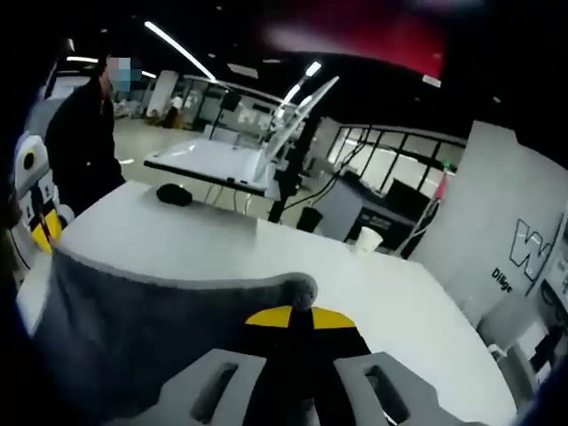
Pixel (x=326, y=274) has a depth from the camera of 400 millimeters.
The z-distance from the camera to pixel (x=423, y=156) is 2919 millimeters.
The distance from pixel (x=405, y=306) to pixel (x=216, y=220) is 518 millimeters.
